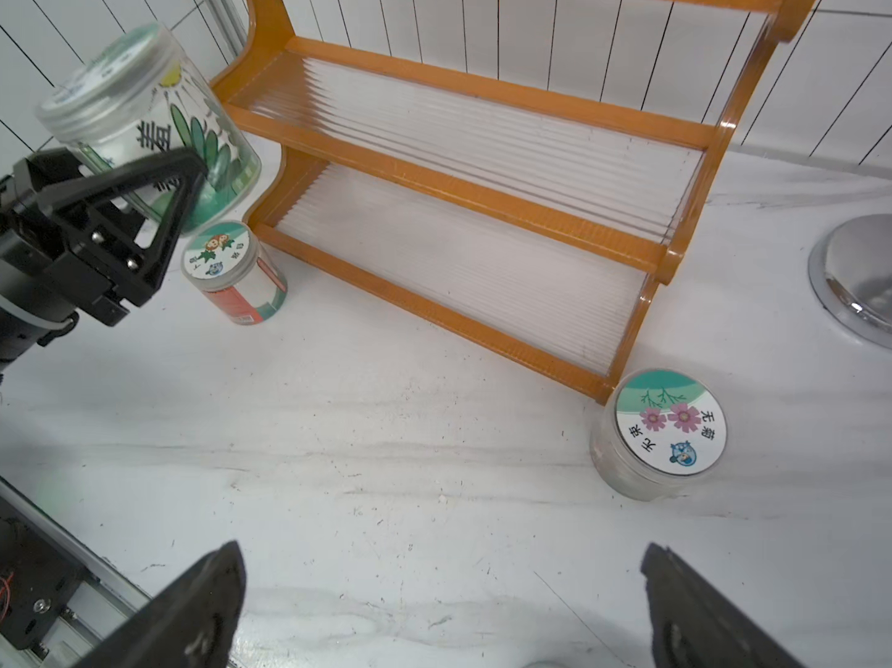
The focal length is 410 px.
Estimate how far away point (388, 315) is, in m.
0.491
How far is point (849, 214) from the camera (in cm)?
46.6
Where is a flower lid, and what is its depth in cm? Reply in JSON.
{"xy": [673, 428], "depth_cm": 30.5}
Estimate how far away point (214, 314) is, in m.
0.526
